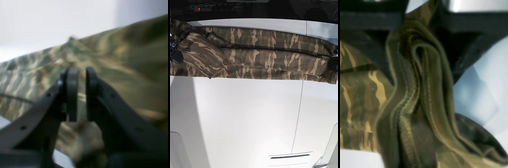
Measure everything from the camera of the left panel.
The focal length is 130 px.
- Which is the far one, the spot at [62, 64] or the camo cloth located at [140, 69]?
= spot at [62, 64]
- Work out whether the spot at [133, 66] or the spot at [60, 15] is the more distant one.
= spot at [60, 15]
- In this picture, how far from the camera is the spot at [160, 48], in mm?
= 147
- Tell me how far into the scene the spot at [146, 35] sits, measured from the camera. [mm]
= 157
